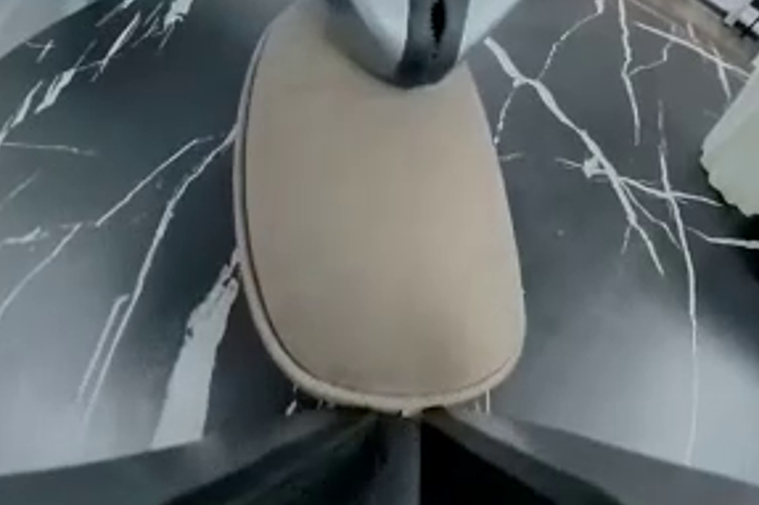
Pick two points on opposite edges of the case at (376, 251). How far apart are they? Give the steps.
Real size ≈ 10.2 cm
Edge pixels: (339, 47), (406, 414)
Apparent size = √((406 - 339)² + (414 - 47)²) = 373 px
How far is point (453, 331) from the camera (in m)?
0.091
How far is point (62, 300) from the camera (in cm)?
11.7
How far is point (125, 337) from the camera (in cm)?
11.7
